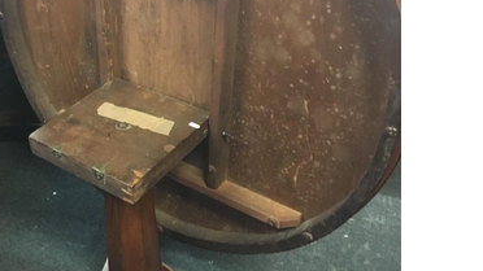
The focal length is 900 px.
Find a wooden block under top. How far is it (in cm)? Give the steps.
Location: (121, 138)
Edge pixels: (31, 147), (207, 129)
Span in pixels = √((207 − 31)² + (147 − 129)²) = 177 px
Physical span ≈ 42.2 cm
Distance from the camera = focal length × physical span ÷ span in pixels = 900 × 42.2 ÷ 177 = 214.6 cm
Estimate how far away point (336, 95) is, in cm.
199.5
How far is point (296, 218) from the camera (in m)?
2.207
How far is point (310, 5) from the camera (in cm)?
193.4
